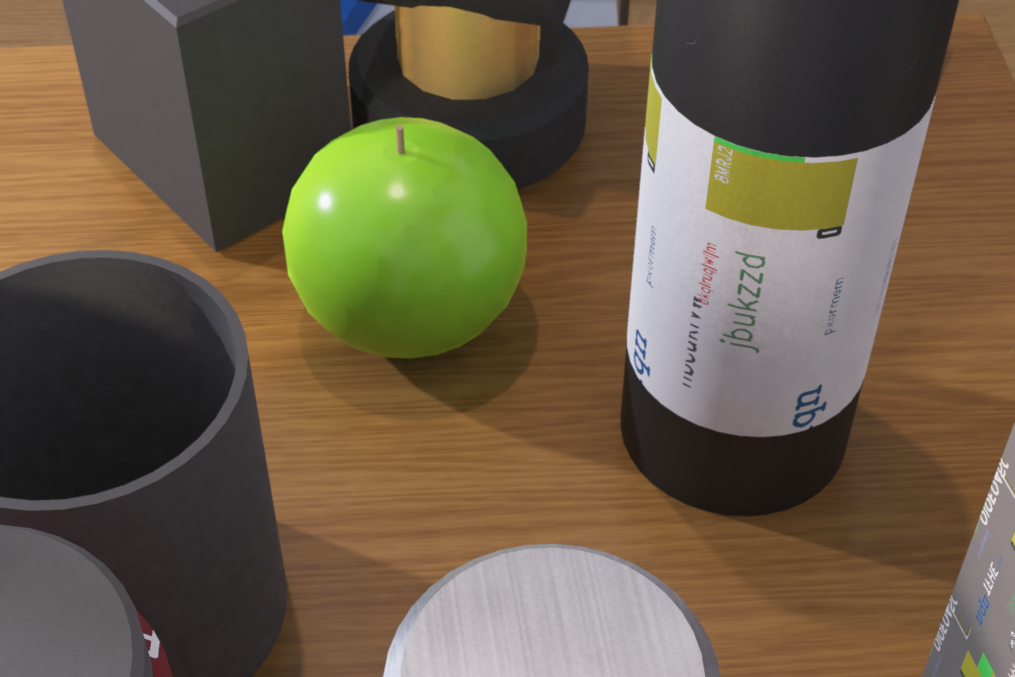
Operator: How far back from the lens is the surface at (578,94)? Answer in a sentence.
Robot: From the look of it, the surface at (578,94) is 60.9 centimeters from the camera.
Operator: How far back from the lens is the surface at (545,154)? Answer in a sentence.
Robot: From the look of it, the surface at (545,154) is 60.9 centimeters from the camera.
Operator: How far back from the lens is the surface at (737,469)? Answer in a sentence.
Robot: From the look of it, the surface at (737,469) is 49.5 centimeters from the camera.
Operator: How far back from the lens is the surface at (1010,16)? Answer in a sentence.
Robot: From the look of it, the surface at (1010,16) is 219.7 centimeters from the camera.
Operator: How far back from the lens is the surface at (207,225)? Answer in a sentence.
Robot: From the look of it, the surface at (207,225) is 58.4 centimeters from the camera.
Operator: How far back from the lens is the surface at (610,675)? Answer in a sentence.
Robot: From the look of it, the surface at (610,675) is 34.5 centimeters from the camera.
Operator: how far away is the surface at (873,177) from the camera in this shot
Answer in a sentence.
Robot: The distance from the camera to the surface at (873,177) is 41.3 centimeters.
